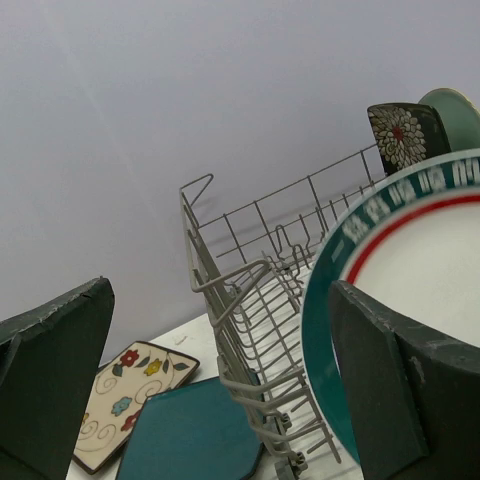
left or right the round plate @ [452, 240]:
right
tool tip to the round plate @ [452, 240] along axis:
70 mm
